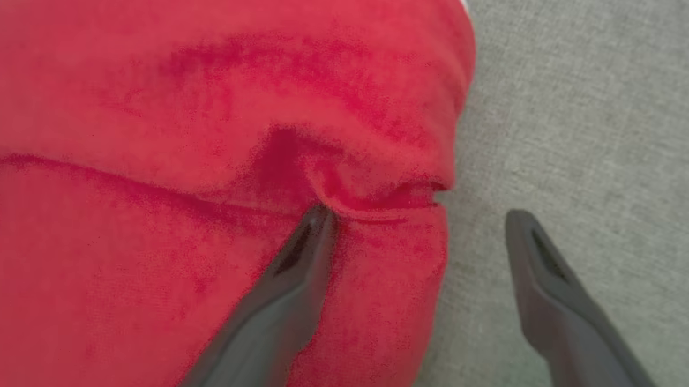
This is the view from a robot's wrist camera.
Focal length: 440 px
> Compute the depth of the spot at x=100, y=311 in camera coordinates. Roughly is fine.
Roughly 100 mm
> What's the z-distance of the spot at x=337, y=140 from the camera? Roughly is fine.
Roughly 92 mm
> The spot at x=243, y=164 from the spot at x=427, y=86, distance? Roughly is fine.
Roughly 42 mm
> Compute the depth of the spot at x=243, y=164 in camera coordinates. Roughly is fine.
Roughly 94 mm
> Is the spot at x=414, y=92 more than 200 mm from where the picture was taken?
Nope
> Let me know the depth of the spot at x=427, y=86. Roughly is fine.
Roughly 92 mm
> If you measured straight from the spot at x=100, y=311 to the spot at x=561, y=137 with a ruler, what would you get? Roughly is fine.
Roughly 124 mm
